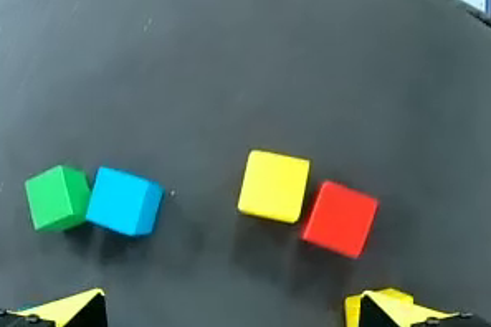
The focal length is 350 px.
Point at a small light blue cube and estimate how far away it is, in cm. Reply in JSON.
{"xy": [124, 199], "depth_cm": 17.6}
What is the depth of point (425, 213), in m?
0.19
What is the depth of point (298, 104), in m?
0.21
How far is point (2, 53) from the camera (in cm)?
24.3
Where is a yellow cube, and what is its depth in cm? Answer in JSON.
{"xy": [275, 179], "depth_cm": 16.9}
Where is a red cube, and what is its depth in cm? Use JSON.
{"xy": [341, 215], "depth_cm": 16.3}
